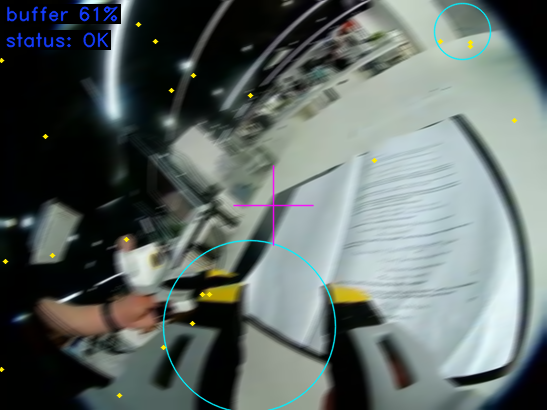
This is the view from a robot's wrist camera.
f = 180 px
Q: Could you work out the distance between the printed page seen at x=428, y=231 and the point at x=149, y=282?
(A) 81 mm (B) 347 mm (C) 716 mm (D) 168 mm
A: (B) 347 mm
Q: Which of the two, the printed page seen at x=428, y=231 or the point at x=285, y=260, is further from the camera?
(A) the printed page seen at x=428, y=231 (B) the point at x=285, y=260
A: (B) the point at x=285, y=260
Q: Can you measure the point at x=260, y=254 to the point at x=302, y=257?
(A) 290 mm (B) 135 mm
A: (B) 135 mm
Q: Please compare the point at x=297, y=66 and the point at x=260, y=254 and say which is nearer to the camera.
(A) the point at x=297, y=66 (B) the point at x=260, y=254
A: (B) the point at x=260, y=254
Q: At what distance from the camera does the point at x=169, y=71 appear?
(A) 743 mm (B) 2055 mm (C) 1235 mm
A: (B) 2055 mm
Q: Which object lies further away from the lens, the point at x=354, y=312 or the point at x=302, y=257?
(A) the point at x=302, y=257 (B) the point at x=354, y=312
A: (A) the point at x=302, y=257
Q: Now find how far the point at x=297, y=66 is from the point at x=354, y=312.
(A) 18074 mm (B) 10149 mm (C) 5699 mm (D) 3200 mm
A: (C) 5699 mm
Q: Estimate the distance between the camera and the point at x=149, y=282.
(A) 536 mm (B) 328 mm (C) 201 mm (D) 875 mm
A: (C) 201 mm
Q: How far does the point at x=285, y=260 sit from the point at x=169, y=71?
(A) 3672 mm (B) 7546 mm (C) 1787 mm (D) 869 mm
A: (A) 3672 mm
